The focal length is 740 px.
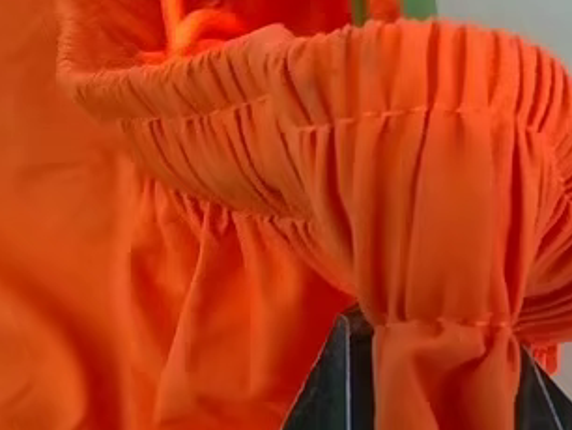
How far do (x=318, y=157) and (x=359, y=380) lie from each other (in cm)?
2.2

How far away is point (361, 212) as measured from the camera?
7.0cm

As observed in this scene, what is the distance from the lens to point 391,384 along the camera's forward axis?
6.4 cm

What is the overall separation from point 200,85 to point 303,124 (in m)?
0.021

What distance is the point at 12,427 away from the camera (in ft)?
0.776

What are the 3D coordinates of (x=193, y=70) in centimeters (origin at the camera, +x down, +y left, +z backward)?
(-1.7, 1.1, -9.2)

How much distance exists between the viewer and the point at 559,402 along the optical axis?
6.7 cm

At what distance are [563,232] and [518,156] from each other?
0.051ft

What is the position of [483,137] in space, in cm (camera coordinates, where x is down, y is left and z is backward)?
(-0.7, -1.8, -6.7)

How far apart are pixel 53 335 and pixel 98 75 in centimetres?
13.8

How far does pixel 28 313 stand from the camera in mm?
239

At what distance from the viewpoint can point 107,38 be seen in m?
0.139

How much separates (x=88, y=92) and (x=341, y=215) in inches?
2.31

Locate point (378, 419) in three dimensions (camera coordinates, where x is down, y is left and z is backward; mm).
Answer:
(18, -8, -64)

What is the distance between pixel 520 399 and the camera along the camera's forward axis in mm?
66

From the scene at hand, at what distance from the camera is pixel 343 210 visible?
0.074 m

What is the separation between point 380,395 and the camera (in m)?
0.065
